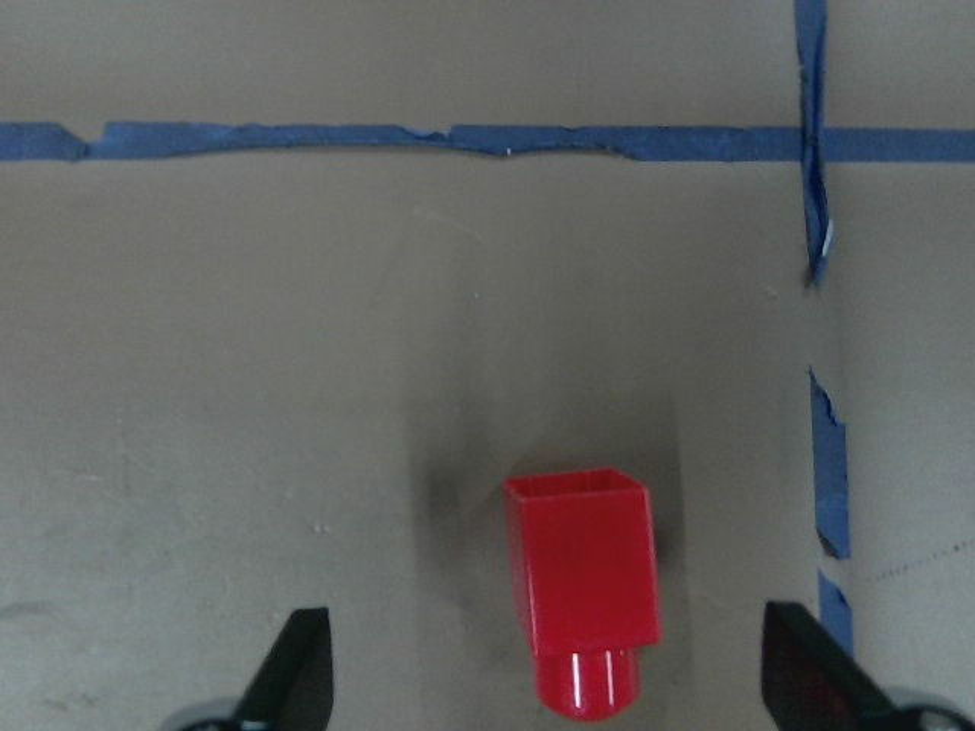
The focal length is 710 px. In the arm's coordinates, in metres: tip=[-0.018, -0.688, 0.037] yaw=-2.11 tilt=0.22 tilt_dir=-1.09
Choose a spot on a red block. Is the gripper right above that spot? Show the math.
Red block: pixel (581, 526)
Spot straight below the gripper: (541, 618)
Gap right in the image ≈ 0.010 m
Gap up in the image ≈ 0.021 m
Image right, in the arm's axes = (cos(yaw), sin(yaw)) = (cos(-2.11), sin(-2.11)) = (-0.513, -0.858)
Image up, in the arm's axes = (-sin(yaw), cos(yaw)) = (0.858, -0.513)
Move = gap right × image right + gap up × image up = 0.010 × (-0.513, -0.858) + 0.021 × (0.858, -0.513) = (0.013, -0.019) m
Target = tip + move = (-0.018, -0.688) + (0.013, -0.019) = (-0.005, -0.707) m
Distance to move = √(0.013² + (-0.019)²) = 0.023 m
Lined up (within 0.02 m)? 0.023 ≥ 0.02, so no
